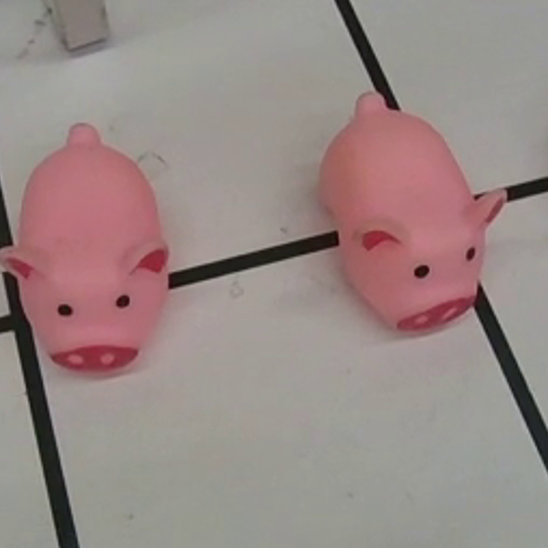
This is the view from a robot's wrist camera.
**Question:** I'm curious, is the small blocky toy located at (400,199) wider than 0.02 m? Reply YES or NO.
**Answer:** YES

**Question:** To get the pink-topped toy located at (87,262) over to the small blocky toy located at (400,199), would it have to go right or left in the image?
**Answer:** Right

**Question:** I need to know whether the pink-topped toy located at (87,262) is narrow enough for fingers that open to 0.02 m. Is it? Reply YES or NO.
**Answer:** NO

